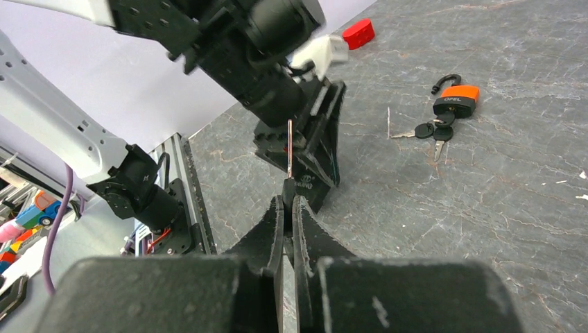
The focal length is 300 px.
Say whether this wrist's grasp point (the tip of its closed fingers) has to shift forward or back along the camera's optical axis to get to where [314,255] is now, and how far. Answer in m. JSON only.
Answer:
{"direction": "back", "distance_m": 0.073}

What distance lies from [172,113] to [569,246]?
754 mm

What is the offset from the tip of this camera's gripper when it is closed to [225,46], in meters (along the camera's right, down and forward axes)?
(-0.055, -0.118, 0.099)

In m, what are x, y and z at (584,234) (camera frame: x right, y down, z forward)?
(0.240, 0.055, 0.245)

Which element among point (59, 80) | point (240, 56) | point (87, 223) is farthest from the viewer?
point (87, 223)

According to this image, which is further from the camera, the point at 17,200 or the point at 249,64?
the point at 17,200

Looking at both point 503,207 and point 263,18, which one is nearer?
point 263,18

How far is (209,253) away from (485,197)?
1.165 feet

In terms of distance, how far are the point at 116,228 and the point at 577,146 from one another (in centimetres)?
72.7

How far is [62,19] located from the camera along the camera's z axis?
0.567 metres

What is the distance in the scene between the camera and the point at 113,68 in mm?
643

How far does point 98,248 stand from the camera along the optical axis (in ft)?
1.921

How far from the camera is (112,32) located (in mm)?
609

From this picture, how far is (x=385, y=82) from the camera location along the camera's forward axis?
0.499 metres

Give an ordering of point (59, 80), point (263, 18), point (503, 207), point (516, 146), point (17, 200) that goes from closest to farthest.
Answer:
point (263, 18) → point (503, 207) → point (516, 146) → point (59, 80) → point (17, 200)

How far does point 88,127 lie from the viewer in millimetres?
385

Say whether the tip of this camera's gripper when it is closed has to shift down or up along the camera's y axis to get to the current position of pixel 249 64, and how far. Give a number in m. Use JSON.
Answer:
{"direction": "up", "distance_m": 0.110}

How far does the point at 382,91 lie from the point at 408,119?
0.091 meters

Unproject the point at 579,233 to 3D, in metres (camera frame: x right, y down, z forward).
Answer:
(0.238, 0.055, 0.247)

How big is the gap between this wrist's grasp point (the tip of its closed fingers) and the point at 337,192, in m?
0.255

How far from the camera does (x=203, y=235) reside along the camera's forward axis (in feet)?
1.520

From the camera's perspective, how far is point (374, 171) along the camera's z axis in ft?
1.281

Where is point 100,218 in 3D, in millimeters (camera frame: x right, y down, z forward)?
(-426, 114, 661)

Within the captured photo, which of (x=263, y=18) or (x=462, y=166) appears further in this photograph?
(x=462, y=166)

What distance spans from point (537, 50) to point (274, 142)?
372 millimetres

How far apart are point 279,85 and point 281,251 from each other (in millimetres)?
240

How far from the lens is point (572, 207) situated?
0.855 feet
